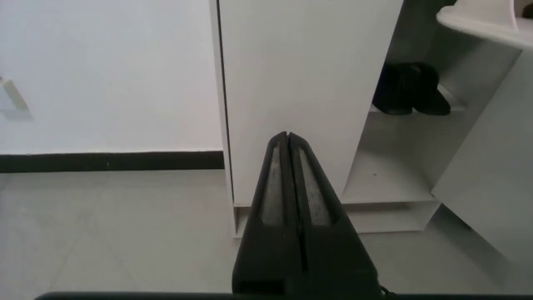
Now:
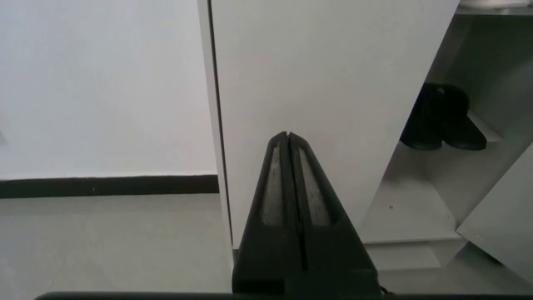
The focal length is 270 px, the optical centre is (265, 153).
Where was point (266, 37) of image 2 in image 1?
[264, 10]
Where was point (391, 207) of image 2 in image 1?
[374, 174]
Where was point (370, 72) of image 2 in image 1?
[344, 41]
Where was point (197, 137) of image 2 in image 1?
[203, 115]
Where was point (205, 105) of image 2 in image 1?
[210, 84]
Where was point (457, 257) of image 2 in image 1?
[433, 218]
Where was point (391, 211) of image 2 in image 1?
[375, 177]
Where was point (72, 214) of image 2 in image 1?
[88, 186]
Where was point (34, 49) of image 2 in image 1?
[62, 33]
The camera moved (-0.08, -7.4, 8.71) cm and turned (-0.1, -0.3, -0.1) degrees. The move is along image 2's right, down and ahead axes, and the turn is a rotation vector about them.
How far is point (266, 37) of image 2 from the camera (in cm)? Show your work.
In image 1: (264, 10)
Lens distortion: small
Without the rotation = (264, 10) rotated by (0.1, 0.3, 0.1) degrees = (266, 9)
Parallax in y = 9 − 37 = -28 px
Pixels from centre = 9 − 153 = -144 px
Depth = (focal length × move down − pixels from centre × move ahead) ÷ parallax = (270 × (-7.4) − (-144) × 8.71) ÷ (-28) = (-1998 − (-1254.24)) ÷ (-28) = -743.76 ÷ (-28) = 26.6 cm
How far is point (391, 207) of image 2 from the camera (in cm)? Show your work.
In image 1: (374, 174)
Lens distortion: small
Without the rotation = (374, 174) rotated by (0.1, 0.3, 0.1) degrees = (376, 174)
Parallax in y = 174 − 207 = -33 px
Pixels from centre = 174 − 153 = 21 px
Depth = (focal length × move down − pixels from centre × move ahead) ÷ parallax = (270 × (-7.4) − 21 × 8.71) ÷ (-33) = (-1998 − 182.91) ÷ (-33) = -2180.91 ÷ (-33) = 66.1 cm
